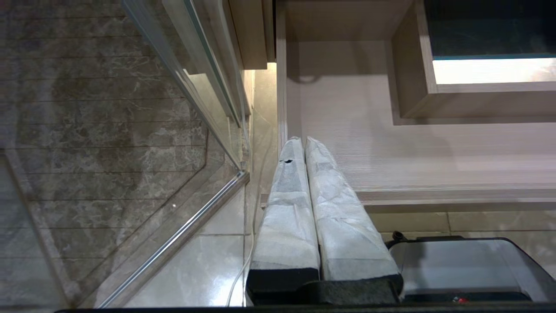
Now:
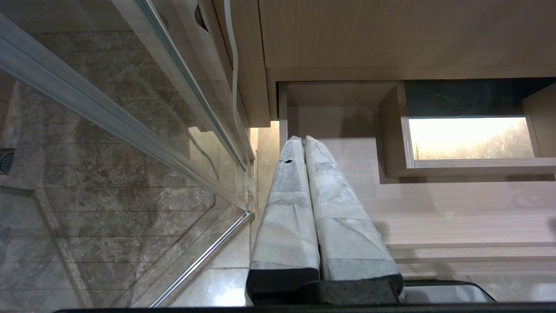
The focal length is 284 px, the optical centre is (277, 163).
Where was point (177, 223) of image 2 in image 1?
[163, 185]
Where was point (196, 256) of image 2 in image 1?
[184, 220]
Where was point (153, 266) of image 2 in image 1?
[136, 232]
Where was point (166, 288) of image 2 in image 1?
[149, 255]
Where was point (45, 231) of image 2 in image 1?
[16, 195]
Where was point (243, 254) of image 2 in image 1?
[236, 219]
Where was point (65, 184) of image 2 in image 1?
[40, 144]
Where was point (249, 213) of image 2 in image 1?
[243, 172]
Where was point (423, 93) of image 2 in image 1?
[440, 31]
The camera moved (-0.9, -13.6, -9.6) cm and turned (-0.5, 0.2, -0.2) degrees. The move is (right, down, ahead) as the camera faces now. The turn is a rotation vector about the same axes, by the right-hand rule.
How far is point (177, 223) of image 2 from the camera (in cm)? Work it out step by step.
Match in image 1: (163, 185)
Lens distortion: small
Corrected for the turn = (163, 185) rotated by (0.5, -0.2, 0.2) degrees = (162, 182)
Disparity in y = 182 - 223 = -41 px
Pixels from centre = 182 - 163 = 19 px
Depth = (focal length * move down - pixels from centre * move ahead) / disparity = (284 * (-13.6) - 19 * (-9.6)) / (-41) = (-3862.4 - (-182.4)) / (-41) = -3680 / (-41) = 89.8 cm
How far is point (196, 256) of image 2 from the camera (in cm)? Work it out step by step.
Match in image 1: (184, 220)
Lens distortion: small
Corrected for the turn = (184, 220) rotated by (0.5, -0.2, 0.2) degrees = (183, 217)
Disparity in y = 217 - 256 = -39 px
Pixels from centre = 217 - 163 = 54 px
Depth = (focal length * move down - pixels from centre * move ahead) / disparity = (284 * (-13.6) - 54 * (-9.6)) / (-39) = (-3862.4 - (-518.4)) / (-39) = -3344 / (-39) = 85.7 cm
